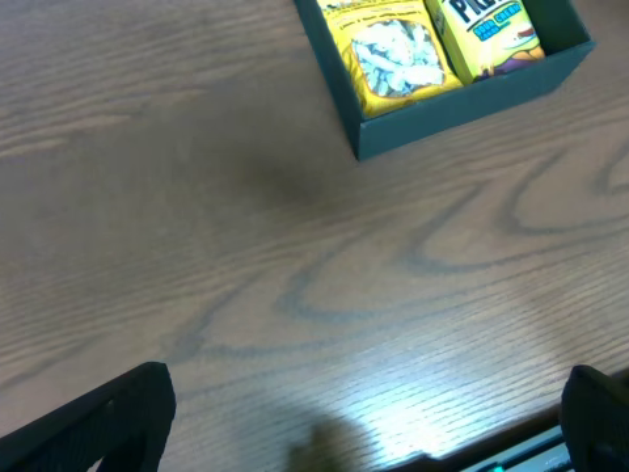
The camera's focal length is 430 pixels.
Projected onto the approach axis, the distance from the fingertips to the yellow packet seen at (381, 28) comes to 0.346 m.
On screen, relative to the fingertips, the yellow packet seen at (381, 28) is higher.
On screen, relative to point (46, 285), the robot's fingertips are lower.
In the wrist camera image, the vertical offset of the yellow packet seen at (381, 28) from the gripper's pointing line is 0.073 m up.
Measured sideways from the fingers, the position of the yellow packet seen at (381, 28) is 0.016 m right.
